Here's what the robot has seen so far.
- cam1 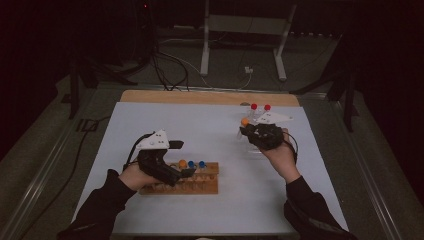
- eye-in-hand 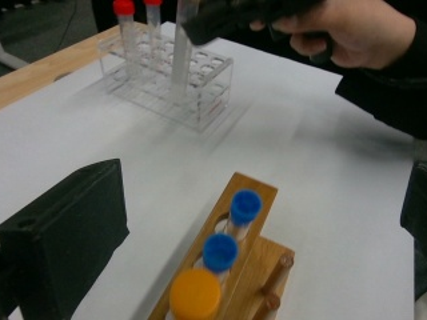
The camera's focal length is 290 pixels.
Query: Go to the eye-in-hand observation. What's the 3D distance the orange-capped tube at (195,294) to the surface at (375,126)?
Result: 403 mm.
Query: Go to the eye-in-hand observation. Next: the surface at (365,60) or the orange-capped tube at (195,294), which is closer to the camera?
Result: The orange-capped tube at (195,294).
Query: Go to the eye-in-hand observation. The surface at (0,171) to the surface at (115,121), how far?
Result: 130 mm.
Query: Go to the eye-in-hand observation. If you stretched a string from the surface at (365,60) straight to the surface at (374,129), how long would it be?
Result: 164 mm.
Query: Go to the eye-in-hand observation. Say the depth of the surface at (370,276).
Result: 254 mm.
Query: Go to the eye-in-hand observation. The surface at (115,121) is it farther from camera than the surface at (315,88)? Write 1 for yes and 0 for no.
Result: 0
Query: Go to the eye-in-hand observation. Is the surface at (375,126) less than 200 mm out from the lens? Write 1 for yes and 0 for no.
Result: 0
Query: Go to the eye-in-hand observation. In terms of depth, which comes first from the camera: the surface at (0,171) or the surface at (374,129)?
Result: The surface at (0,171).
